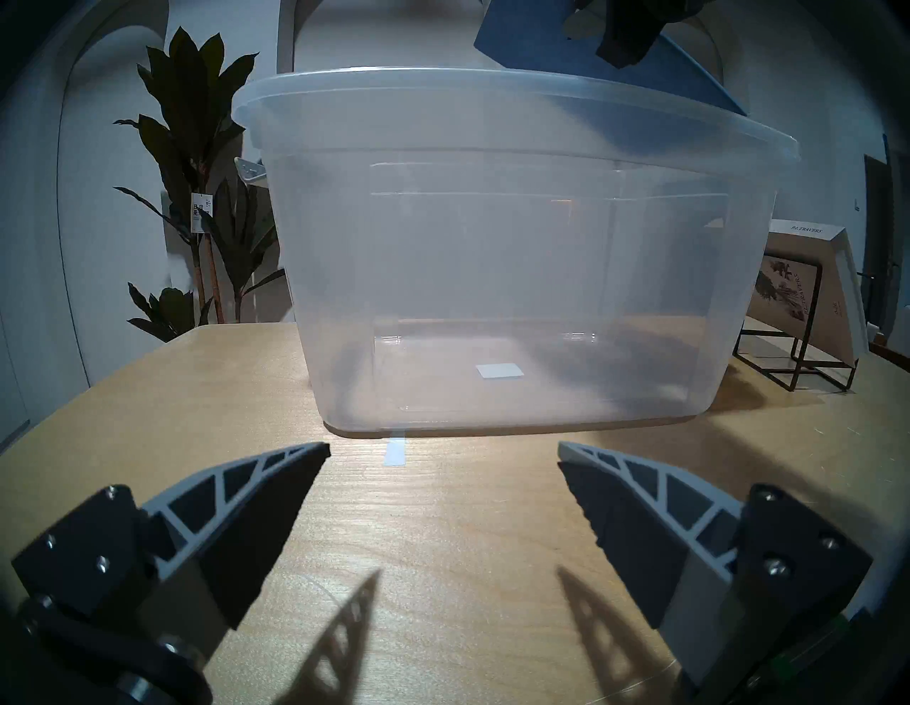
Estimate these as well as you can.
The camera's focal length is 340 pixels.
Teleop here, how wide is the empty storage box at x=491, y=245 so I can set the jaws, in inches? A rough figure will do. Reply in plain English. From the image, the width of the empty storage box at x=491, y=245 is estimated at 9in.
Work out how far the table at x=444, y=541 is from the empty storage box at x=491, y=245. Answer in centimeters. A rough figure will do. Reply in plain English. A straight line from the table at x=444, y=541 to the empty storage box at x=491, y=245 would be 17cm long.
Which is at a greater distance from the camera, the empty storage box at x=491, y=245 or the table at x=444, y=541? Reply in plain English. Comparing how far the empty storage box at x=491, y=245 and the table at x=444, y=541 are from the camera, the farther is the empty storage box.
